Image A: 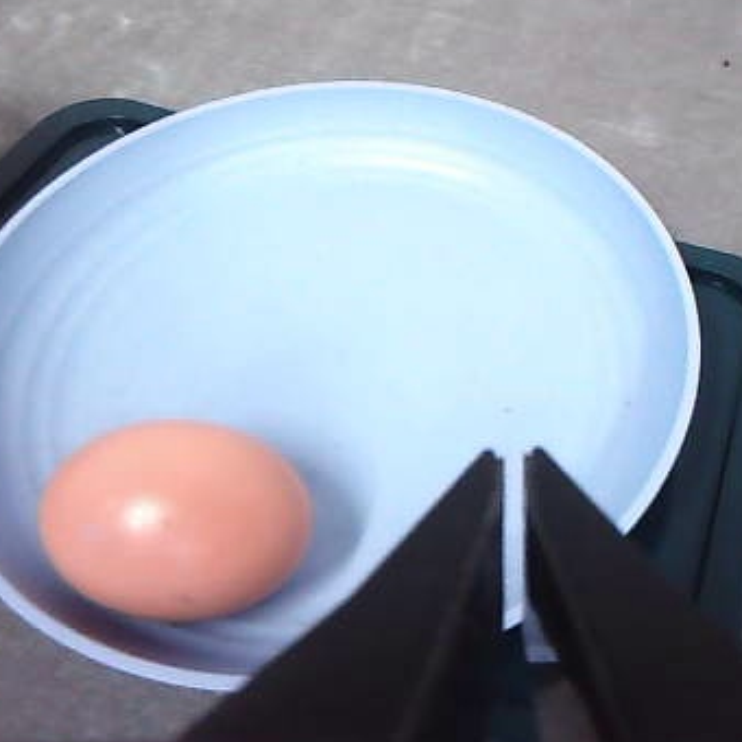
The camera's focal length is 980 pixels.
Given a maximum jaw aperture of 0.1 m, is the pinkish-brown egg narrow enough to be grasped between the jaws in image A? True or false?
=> true
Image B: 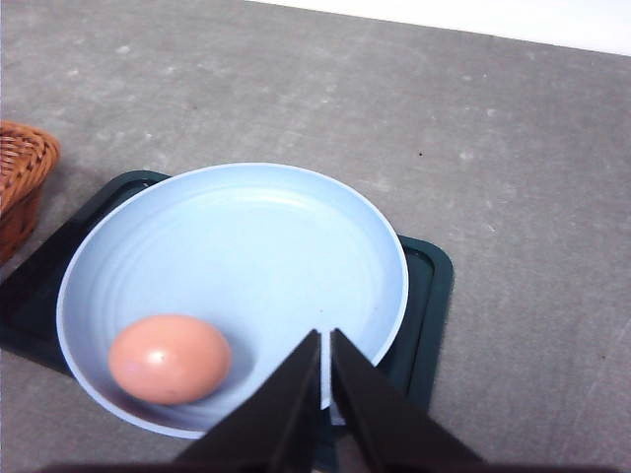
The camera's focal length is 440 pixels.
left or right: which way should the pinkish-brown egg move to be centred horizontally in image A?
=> right
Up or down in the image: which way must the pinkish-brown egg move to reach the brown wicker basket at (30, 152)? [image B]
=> up
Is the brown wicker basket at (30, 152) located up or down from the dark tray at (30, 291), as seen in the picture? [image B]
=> up
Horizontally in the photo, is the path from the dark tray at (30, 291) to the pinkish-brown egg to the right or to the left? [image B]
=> right
